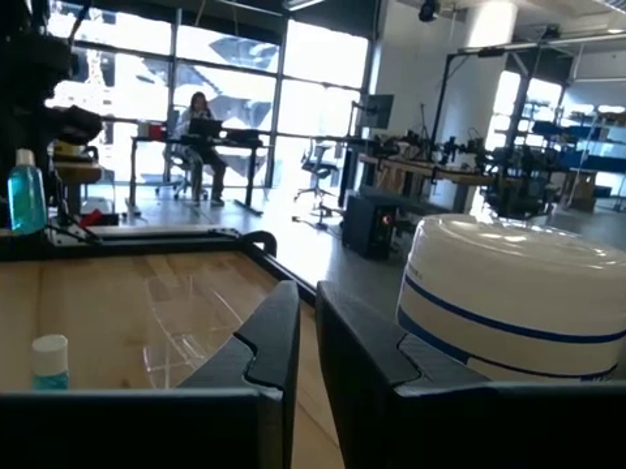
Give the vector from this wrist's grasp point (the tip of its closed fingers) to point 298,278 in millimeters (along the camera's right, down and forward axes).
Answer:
(-26, 53, 576)

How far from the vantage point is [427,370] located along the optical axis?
64 mm

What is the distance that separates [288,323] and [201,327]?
468 mm

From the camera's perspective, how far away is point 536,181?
373.0 centimetres

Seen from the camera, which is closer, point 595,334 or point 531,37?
point 595,334

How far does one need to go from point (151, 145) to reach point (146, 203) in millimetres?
669

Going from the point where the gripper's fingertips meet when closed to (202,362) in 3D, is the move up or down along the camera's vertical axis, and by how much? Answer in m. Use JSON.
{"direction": "down", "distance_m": 0.121}

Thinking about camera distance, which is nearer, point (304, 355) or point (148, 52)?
point (304, 355)

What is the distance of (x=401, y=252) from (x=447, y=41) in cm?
327.7

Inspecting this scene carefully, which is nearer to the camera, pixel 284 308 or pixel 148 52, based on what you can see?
pixel 284 308

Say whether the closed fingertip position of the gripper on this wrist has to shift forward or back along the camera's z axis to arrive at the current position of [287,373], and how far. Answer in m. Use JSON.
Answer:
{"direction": "back", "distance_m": 0.045}

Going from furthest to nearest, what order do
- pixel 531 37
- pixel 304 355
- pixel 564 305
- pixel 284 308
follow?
pixel 531 37
pixel 304 355
pixel 564 305
pixel 284 308

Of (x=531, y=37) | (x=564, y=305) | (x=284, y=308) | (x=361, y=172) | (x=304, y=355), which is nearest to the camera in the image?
(x=284, y=308)

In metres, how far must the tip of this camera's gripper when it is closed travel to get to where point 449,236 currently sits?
0.124

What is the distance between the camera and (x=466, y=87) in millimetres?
5111

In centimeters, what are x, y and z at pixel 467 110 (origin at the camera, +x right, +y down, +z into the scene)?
(181.0, -147.1, 516.3)

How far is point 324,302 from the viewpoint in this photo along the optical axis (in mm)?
95

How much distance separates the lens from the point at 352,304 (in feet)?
0.298

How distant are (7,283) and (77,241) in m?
0.153

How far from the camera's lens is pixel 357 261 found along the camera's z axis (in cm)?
351.8

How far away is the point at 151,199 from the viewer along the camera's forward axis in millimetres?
4350

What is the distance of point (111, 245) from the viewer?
69.7 cm

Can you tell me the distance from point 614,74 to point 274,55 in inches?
162.72

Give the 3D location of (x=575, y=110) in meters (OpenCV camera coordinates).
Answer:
(3.237, -1.542, 5.512)

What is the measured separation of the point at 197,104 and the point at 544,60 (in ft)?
13.968

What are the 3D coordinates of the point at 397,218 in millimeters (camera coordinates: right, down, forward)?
(710, -141, 3717)

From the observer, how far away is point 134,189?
4137 millimetres
